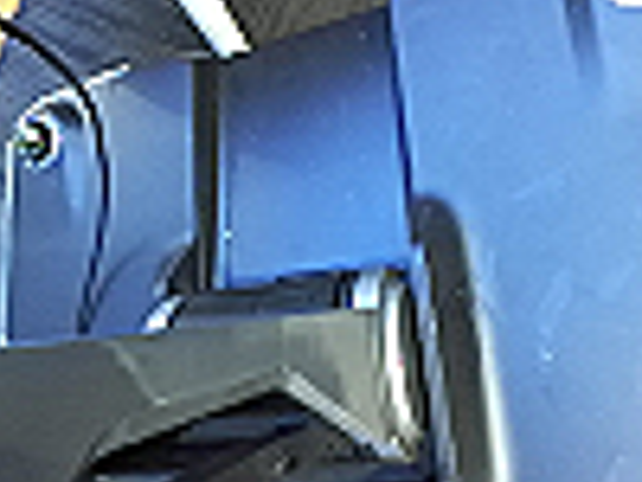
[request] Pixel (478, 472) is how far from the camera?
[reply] ~35.5 cm
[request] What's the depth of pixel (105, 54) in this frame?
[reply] ~89.4 cm
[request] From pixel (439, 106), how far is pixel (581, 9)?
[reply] ~11.3 cm
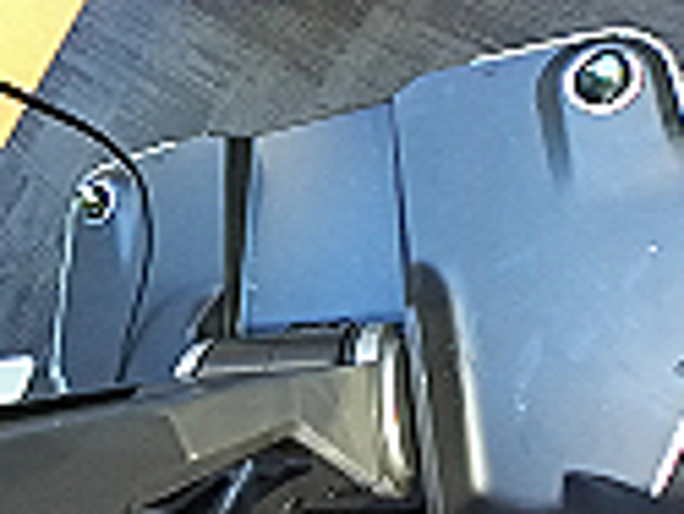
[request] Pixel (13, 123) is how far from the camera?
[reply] ~100.2 cm
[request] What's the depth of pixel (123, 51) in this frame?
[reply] ~93.4 cm
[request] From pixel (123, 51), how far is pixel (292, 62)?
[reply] ~37.8 cm
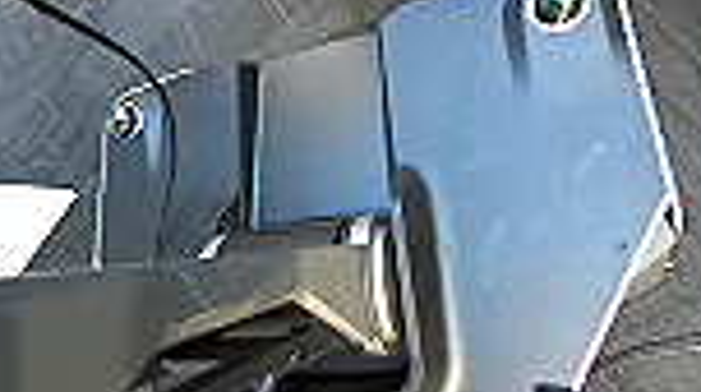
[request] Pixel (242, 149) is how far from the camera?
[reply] ~50.2 cm
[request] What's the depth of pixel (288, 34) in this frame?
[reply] ~80.1 cm
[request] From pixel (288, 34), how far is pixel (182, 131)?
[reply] ~37.1 cm
